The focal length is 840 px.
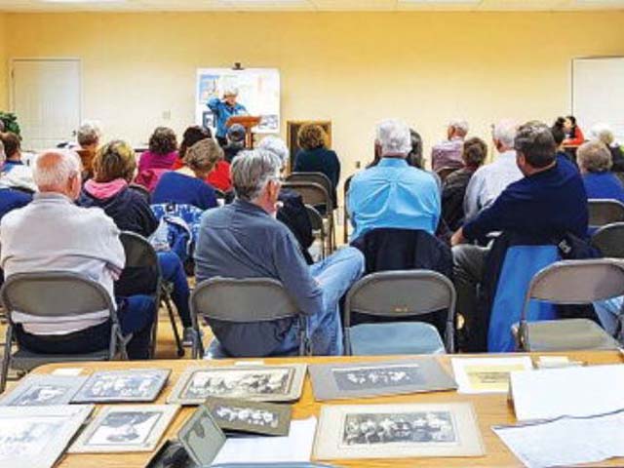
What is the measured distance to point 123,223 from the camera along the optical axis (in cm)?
430

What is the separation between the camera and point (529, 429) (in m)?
1.64

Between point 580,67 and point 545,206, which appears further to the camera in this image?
point 580,67

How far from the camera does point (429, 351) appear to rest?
310cm

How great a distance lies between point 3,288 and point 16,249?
0.20 metres

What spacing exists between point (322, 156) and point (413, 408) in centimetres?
598

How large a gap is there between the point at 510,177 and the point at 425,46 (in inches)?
254

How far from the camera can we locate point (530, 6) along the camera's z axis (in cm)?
1055

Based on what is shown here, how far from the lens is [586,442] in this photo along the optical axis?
1560mm

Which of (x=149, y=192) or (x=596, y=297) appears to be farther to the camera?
(x=149, y=192)

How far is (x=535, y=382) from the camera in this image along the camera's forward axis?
179 cm

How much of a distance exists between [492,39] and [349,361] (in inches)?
380

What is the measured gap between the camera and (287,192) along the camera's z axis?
14.1 feet

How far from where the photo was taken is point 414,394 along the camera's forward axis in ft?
6.17

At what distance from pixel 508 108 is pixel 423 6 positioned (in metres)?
1.80

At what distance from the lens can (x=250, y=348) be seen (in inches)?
120

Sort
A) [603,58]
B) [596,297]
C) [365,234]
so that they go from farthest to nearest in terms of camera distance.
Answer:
[603,58], [365,234], [596,297]

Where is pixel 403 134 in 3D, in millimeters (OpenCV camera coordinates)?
(449, -493, 4137)

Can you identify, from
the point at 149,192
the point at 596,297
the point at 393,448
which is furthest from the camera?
the point at 149,192

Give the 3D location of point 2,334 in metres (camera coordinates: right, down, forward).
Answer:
(-1.99, 0.65, 5.39)

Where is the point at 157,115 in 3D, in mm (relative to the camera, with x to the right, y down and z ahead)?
(-2095, -1606, 11375)

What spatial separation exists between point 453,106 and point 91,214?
850 centimetres

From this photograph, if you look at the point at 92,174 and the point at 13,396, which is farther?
the point at 92,174
